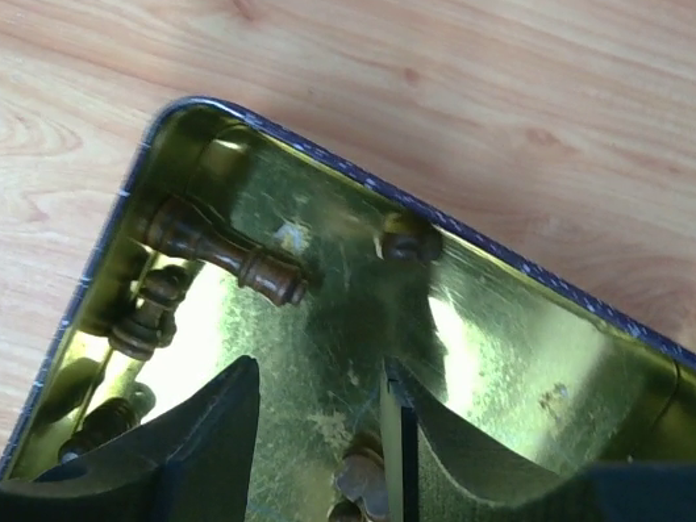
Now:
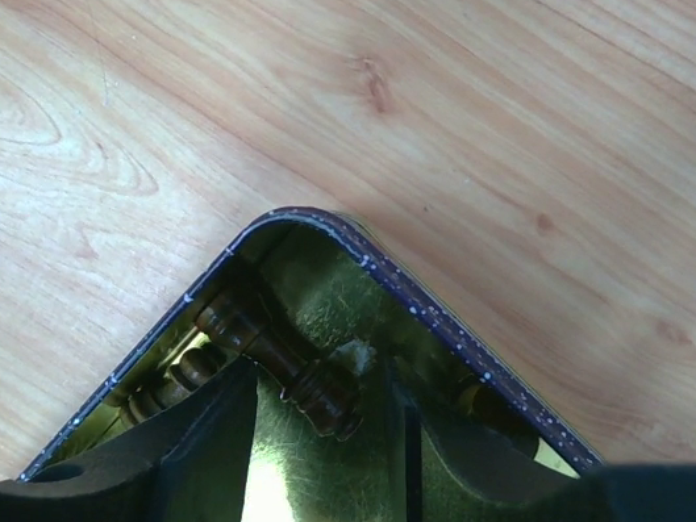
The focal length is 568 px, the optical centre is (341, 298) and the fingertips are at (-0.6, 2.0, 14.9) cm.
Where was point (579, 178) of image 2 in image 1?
[426, 28]
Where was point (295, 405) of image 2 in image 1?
[250, 291]
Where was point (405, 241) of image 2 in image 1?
[304, 125]
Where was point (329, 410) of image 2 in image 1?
[273, 291]
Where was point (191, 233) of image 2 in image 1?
[122, 171]
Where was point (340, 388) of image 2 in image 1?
[282, 265]
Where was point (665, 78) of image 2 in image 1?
out of view
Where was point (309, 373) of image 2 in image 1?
[251, 258]
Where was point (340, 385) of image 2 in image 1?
[282, 263]
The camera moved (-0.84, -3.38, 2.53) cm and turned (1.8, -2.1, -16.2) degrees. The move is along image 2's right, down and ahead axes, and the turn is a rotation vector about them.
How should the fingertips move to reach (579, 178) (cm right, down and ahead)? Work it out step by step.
Same point in image 1: (426, 28)
Lens distortion: small
Corrected for the turn = (426, 28) rotated by (-1.8, 2.1, 16.2) degrees = (515, 84)
Parallax in y = 84 - 178 = -94 px
Pixels from centre = 84 - 298 = -214 px
Depth = (focal length * move down - pixels from centre * move ahead) / parallax = (568 * (-3.38) - (-214) * 2.53) / (-94) = (-1919.84 - (-541.42)) / (-94) = -1378.42 / (-94) = 14.7 cm
Right of the camera = (x - centre x) * depth / focal length = (579 - 341) * 14.7 / 568 = 6.2 cm
Down from the camera = (y - centre y) * depth / focal length = (178 - 298) * 14.7 / 568 = -3.1 cm
From the fingertips = (right, down, depth) - fingertips = (6.2, -3.1, 14.7) - (-0.6, 2.0, 14.9) = (6.8, -5.1, -0.2) cm
Would the fingertips close on that exact spot? no
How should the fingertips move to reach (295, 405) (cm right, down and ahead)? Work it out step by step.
Same point in image 1: (250, 291)
Lens distortion: small
Corrected for the turn = (250, 291) rotated by (-1.8, 2.1, 16.2) degrees = (274, 287)
Parallax in y = 287 - 405 = -118 px
Pixels from centre = 287 - 298 = -11 px
Depth = (focal length * move down - pixels from centre * move ahead) / parallax = (568 * (-3.38) - (-11) * 2.53) / (-118) = (-1919.84 - (-27.83)) / (-118) = -1892.01 / (-118) = 16.0 cm
Right of the camera = (x - centre x) * depth / focal length = (295 - 341) * 16.0 / 568 = -1.3 cm
Down from the camera = (y - centre y) * depth / focal length = (405 - 298) * 16.0 / 568 = 3.0 cm
From the fingertips = (right, down, depth) - fingertips = (-1.3, 3.0, 16.0) - (-0.6, 2.0, 14.9) = (-0.7, 1.0, 1.1) cm
Would the fingertips close on that exact spot? maybe
